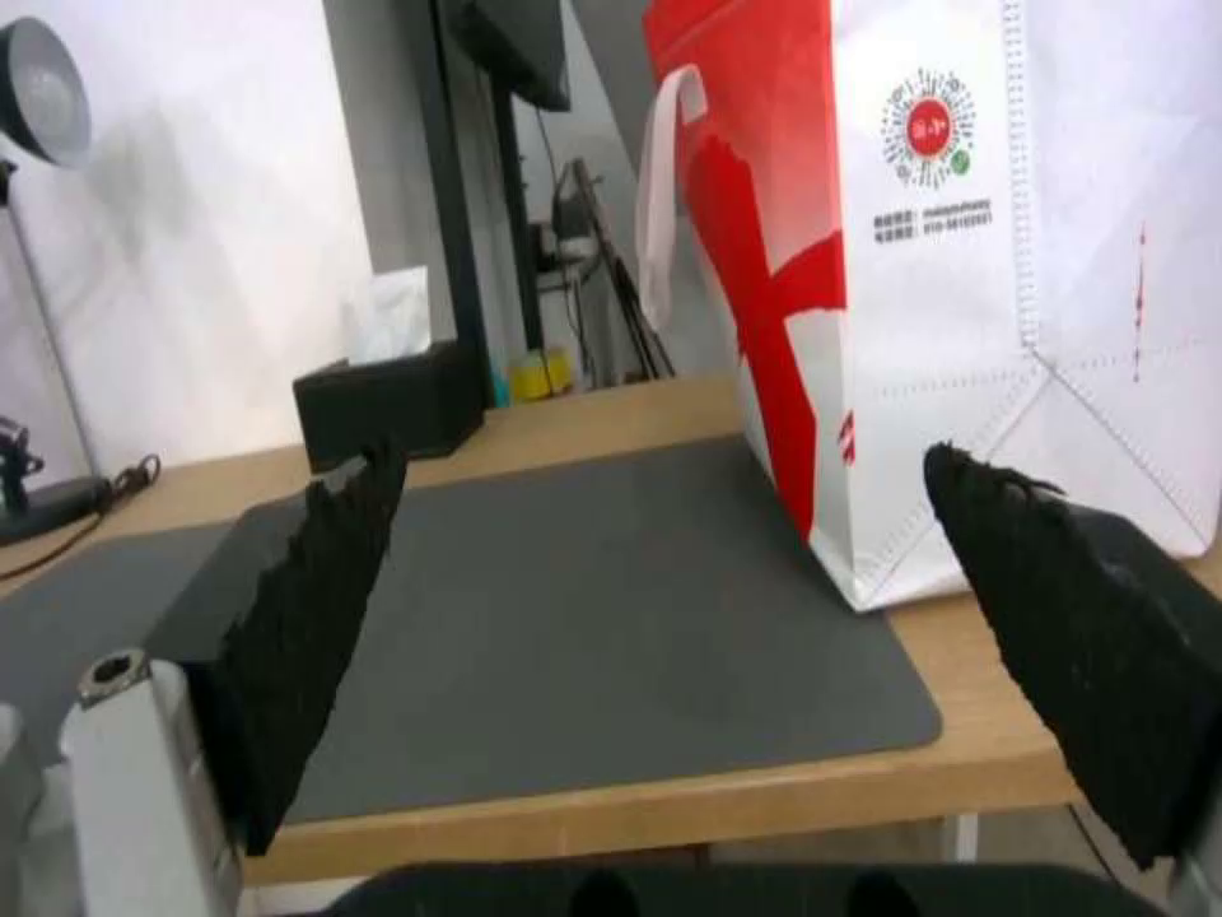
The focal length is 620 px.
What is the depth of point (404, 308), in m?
0.814
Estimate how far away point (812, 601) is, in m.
0.387
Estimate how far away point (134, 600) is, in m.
0.562
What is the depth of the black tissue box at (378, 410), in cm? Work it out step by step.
True size ~ 23.3 cm
Edges: (301, 425), (483, 390)
Size in the image = sqrt((483 - 301)**2 + (425 - 390)**2) = 185 px
Distance from the camera = focal length * true size / size in the image = 620 * 23.3 / 185 = 78.1 cm
